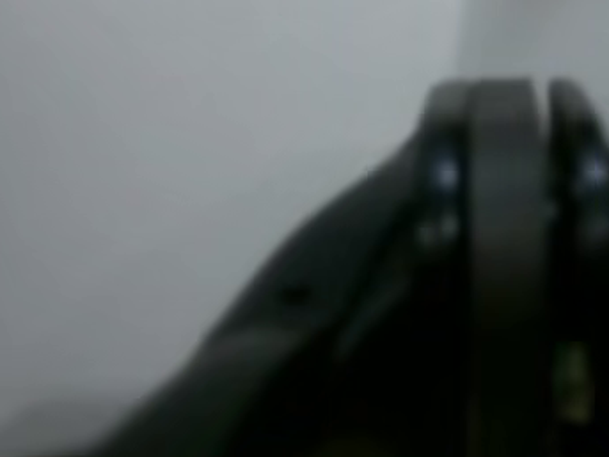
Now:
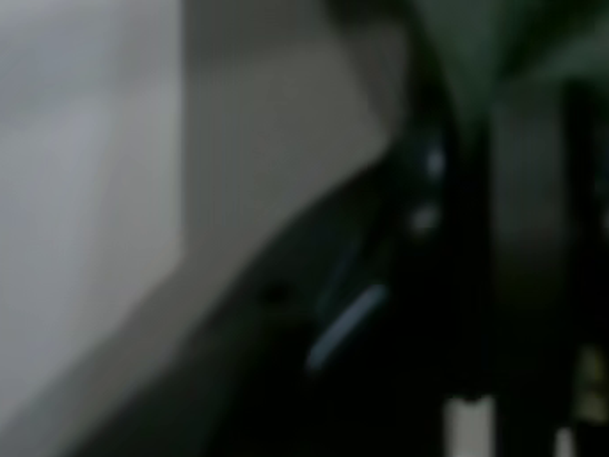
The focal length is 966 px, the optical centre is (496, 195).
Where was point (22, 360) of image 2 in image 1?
[217, 41]
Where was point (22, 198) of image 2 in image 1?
out of view
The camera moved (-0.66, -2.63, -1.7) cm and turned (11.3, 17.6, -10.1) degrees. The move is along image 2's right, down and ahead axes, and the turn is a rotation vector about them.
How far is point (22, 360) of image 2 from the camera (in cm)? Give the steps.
Match in image 1: (217, 41)
Lens distortion: small
Corrected for the turn = (217, 41) rotated by (-11.3, -17.6, 10.1) degrees = (-118, 144)
Shift in y = 144 - 360 = -216 px
Pixels from centre = 144 - 195 = -51 px
Depth = (focal length * move down - pixels from centre * move ahead) / shift = (966 * (-2.63) - (-51) * (-1.7)) / (-216) = (-2540.58 - 86.7) / (-216) = -2627.28 / (-216) = 12.2 cm
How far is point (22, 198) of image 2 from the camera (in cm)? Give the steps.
Match in image 1: out of view, so can't triangulate
Depth ≈ 12.2 cm
